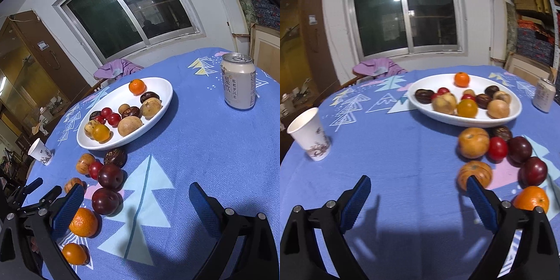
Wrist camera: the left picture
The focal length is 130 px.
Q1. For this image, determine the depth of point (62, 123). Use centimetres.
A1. approximately 57.8 centimetres

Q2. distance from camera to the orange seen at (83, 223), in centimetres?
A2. approximately 14.3 centimetres

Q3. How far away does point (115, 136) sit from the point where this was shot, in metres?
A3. approximately 0.279 metres

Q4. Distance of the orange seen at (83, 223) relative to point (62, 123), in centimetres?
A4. approximately 56.7 centimetres

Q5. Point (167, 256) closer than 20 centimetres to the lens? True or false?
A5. true

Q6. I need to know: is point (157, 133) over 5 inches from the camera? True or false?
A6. true

